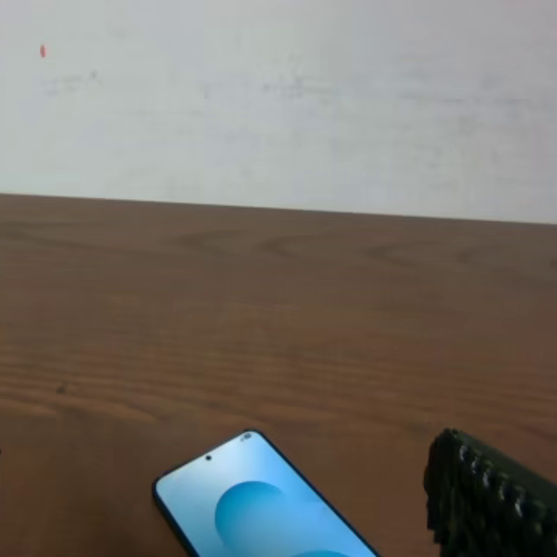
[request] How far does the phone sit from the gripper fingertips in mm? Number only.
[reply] 185
